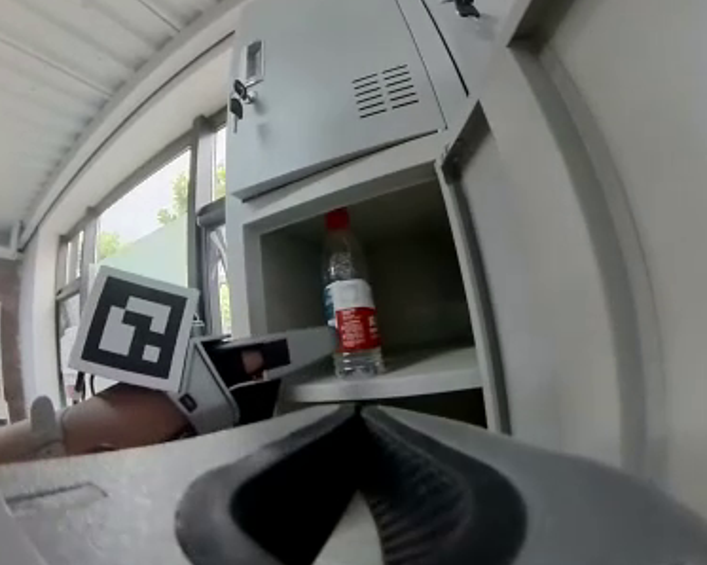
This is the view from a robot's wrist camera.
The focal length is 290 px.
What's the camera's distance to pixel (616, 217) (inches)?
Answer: 3.8
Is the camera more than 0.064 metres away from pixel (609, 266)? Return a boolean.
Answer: True
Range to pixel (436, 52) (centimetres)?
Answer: 26.5
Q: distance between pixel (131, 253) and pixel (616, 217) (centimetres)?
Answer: 235.2
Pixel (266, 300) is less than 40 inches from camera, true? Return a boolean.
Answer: True
